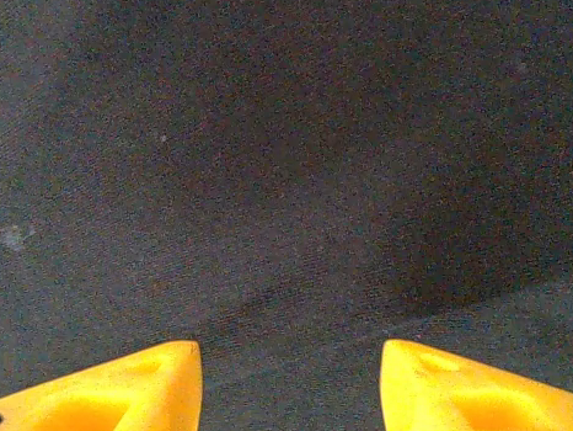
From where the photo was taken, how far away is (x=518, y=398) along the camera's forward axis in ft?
0.232

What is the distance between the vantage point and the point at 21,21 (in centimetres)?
10.8

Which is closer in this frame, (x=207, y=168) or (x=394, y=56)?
(x=394, y=56)

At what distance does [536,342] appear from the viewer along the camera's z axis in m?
0.116

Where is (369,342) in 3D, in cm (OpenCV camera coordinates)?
(2.2, 3.3, 12.8)

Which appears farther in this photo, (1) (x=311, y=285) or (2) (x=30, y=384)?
(2) (x=30, y=384)

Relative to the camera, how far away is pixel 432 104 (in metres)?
0.096

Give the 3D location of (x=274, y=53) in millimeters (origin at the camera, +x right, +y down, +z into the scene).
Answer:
(-2, -34, 98)

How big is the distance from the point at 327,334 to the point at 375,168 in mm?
50

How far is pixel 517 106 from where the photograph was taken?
92 millimetres

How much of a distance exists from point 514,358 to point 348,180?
0.061m

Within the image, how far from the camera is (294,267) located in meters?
0.122

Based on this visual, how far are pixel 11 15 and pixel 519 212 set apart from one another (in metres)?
0.123

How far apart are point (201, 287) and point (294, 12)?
0.076 m

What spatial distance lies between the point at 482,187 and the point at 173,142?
0.070 metres

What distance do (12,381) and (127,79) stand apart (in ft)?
0.414

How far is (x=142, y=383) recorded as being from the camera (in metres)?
0.074

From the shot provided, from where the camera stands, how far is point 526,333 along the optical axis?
11.5 centimetres

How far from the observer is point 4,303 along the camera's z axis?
0.156 m

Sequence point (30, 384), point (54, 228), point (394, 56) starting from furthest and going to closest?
point (30, 384) > point (54, 228) > point (394, 56)

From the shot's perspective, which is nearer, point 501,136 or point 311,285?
point 501,136

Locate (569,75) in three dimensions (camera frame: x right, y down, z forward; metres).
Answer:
(0.053, -0.026, 0.087)

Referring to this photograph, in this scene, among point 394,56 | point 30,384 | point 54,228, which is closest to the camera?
point 394,56
